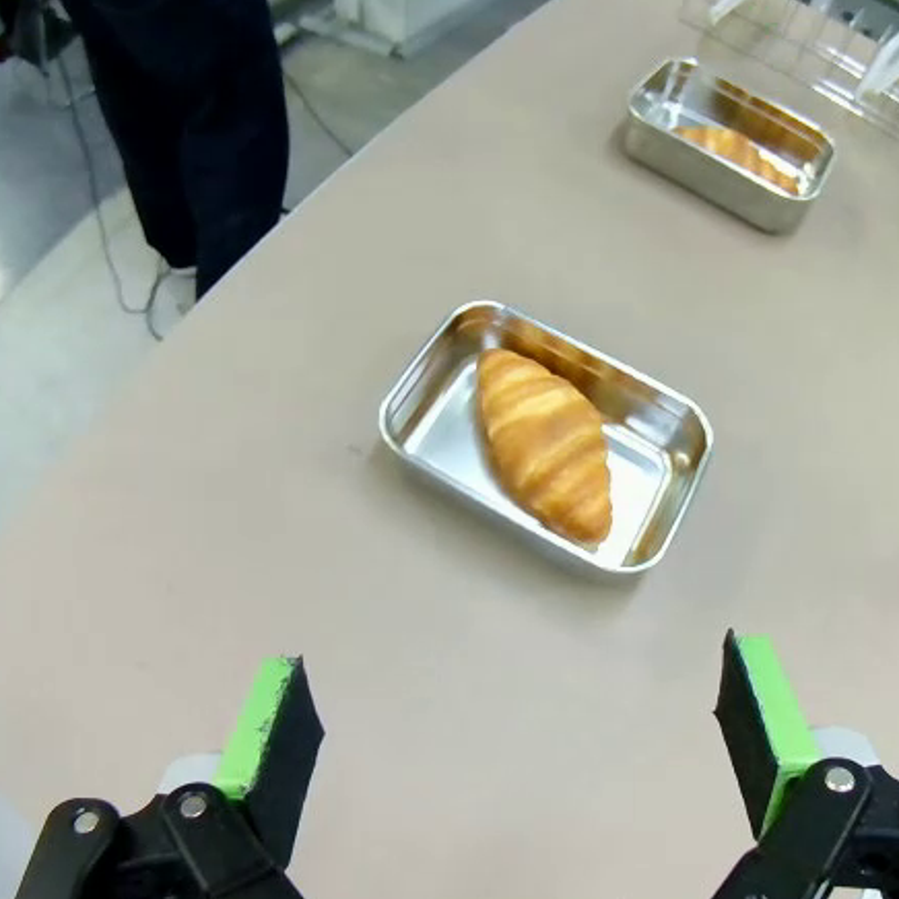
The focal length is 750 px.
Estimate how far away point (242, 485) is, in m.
0.46
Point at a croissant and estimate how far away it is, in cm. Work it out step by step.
Location: (545, 436)
Edge pixels: (490, 457), (601, 433)
Size in the image = √((601 - 490)² + (457 - 433)²) = 114 px
Actual size ≈ 7.0 cm
Depth = focal length · actual size / size in the image = 750 · 7.0 / 114 = 46.1 cm
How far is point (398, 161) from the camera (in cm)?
60.4
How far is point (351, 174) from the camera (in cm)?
59.2
